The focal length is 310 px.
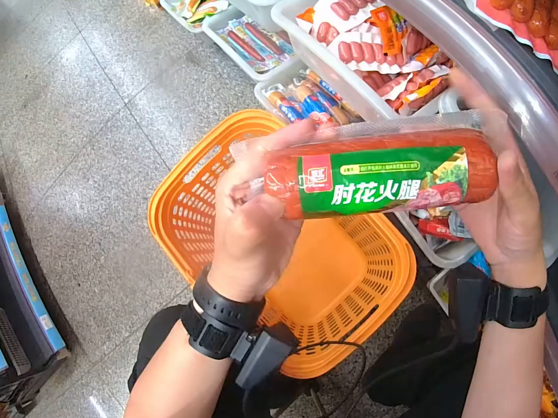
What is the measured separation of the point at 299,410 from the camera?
0.700 meters

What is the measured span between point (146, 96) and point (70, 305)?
0.721 m

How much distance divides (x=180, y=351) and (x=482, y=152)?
27.5 cm

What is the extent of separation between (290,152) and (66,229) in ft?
3.218

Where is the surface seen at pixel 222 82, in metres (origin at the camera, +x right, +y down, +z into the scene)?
(-0.167, -0.380, 0.869)

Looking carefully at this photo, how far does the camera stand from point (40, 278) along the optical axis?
2.745ft

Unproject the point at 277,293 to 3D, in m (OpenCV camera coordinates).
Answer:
(-0.005, 0.213, 0.769)

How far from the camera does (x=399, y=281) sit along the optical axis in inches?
19.22

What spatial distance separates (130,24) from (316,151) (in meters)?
1.213

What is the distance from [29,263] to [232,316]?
3.432 ft

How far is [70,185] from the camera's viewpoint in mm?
884

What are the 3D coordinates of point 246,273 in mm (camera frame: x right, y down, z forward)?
(-22, 45, 215)

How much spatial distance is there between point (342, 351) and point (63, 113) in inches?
47.33

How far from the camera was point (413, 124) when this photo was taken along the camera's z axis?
0.595ft

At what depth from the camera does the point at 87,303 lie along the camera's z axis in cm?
81.5

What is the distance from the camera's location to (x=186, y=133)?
85.1 cm

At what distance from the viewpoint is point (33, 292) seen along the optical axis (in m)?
0.746

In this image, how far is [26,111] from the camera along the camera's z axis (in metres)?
0.984
